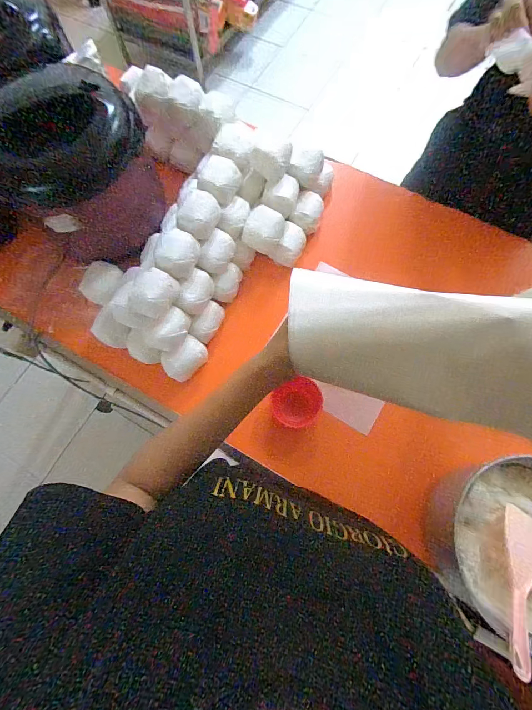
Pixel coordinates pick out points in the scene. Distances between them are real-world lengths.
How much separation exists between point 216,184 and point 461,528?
27.60 inches

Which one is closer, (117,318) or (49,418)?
(117,318)

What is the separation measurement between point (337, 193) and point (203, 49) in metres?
2.219

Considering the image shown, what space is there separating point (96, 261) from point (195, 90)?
16.38 inches

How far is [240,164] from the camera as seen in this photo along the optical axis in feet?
2.166

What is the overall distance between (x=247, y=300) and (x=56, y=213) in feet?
1.243

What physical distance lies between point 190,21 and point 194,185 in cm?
219.4

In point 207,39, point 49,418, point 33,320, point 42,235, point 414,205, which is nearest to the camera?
point 42,235

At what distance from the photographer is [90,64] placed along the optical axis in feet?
2.232

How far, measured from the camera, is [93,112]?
56.1 cm

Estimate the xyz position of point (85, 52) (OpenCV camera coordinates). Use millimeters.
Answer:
(-363, -608, 663)

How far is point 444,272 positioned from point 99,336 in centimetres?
80.1

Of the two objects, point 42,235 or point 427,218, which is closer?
point 42,235

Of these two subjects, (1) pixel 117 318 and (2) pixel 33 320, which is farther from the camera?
(2) pixel 33 320

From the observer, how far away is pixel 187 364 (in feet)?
2.067

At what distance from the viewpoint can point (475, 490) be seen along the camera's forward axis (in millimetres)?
475

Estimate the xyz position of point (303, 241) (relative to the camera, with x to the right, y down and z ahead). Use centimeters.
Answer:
(7.9, -23.9, 69.9)

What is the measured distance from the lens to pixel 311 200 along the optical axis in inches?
27.97

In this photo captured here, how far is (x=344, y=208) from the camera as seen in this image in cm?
77.3

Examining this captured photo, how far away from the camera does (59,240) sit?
24.03 inches

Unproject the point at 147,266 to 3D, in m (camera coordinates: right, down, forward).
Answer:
(-0.211, -0.158, 0.589)

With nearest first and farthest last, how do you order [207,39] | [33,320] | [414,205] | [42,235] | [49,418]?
1. [42,235]
2. [33,320]
3. [414,205]
4. [49,418]
5. [207,39]

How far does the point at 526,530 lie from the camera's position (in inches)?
18.21
